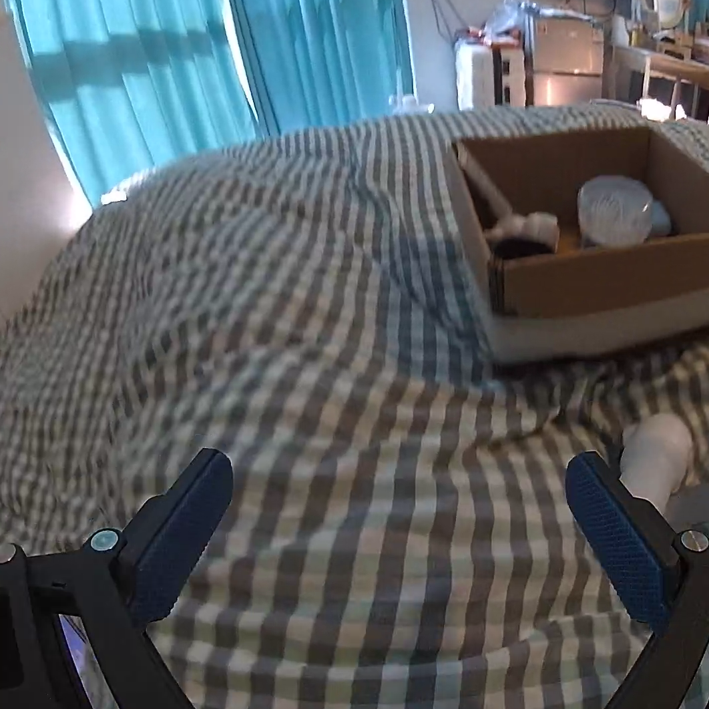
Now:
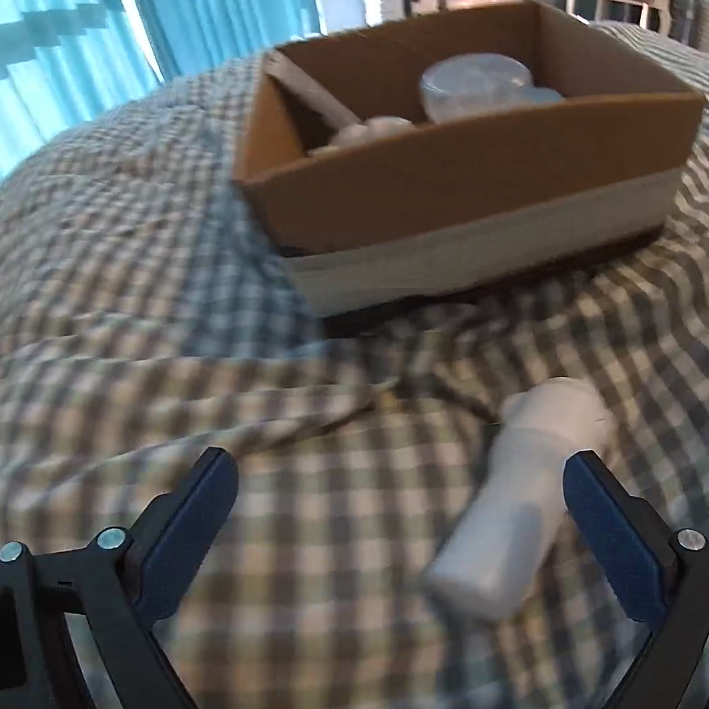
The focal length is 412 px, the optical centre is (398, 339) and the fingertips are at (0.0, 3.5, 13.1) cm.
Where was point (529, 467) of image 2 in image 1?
[644, 476]
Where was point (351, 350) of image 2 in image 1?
[520, 388]
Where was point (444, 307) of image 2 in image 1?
[583, 365]
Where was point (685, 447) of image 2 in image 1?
out of view
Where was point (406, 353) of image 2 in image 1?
[564, 394]
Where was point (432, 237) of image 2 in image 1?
[596, 318]
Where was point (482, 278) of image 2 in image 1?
[614, 347]
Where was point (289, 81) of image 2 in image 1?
[470, 173]
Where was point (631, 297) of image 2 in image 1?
[707, 368]
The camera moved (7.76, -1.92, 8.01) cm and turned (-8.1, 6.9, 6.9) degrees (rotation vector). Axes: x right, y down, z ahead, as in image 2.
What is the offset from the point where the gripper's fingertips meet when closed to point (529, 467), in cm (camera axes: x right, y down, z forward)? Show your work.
In image 1: (644, 476)
Lens distortion: too large to triangulate
Depth by eye ≈ 13.5 cm
Right of the camera ≈ 4.6 cm
Down from the camera ≈ 4.5 cm
From the fingertips = (right, down, depth) - fingertips = (4.6, 4.5, 13.5) - (0.0, 3.5, 13.1) = (4.6, 1.0, 0.4) cm
If I closed now, would that point be between the fingertips? maybe
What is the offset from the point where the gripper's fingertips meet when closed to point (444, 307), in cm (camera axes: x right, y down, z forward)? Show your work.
In image 1: (583, 365)
Lens distortion: too large to triangulate
Depth by eye ≈ 21.2 cm
Right of the camera = (x - centre x) * depth / focal length = (444 - 398) * 21.2 / 412 = 2.4 cm
Down from the camera = (y - centre y) * depth / focal length = (307 - 339) * 21.2 / 412 = -1.6 cm
From the fingertips = (right, down, depth) - fingertips = (2.4, -1.6, 21.2) - (0.0, 3.5, 13.1) = (2.4, -5.1, 8.1) cm
If I closed now, would that point be between the fingertips? no
